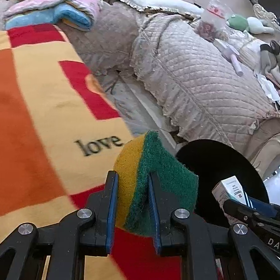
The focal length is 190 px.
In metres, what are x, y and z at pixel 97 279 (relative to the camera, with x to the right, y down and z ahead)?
(-0.036, 0.123, 0.133)

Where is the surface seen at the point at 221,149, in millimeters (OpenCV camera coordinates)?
(151, 18, 333)

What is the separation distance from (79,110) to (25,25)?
752 mm

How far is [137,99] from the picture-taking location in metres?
1.10

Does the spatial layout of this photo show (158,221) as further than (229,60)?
No

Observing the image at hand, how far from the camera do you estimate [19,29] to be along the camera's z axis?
1.171 ft

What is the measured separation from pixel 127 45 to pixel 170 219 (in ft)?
3.69

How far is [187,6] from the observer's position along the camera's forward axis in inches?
46.19

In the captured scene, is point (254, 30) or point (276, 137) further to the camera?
point (254, 30)

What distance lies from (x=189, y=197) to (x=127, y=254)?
79 millimetres

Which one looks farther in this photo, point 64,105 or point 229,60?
point 229,60

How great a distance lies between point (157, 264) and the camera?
0.16m

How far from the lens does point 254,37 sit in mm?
920

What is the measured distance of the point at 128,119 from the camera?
0.98 m

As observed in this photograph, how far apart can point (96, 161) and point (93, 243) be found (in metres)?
0.15

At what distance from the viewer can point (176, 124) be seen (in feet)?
3.06

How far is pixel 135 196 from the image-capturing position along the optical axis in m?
0.10
